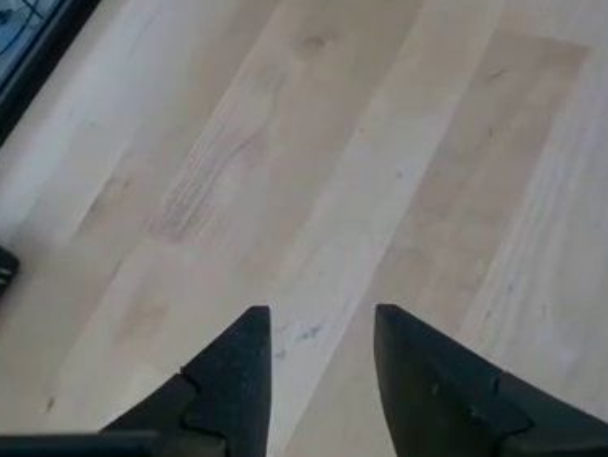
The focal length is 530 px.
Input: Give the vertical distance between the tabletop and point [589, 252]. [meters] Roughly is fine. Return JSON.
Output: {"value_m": 0.00}
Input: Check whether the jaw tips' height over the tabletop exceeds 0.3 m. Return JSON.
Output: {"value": false}
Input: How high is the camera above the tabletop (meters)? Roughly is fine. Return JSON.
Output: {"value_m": 0.25}
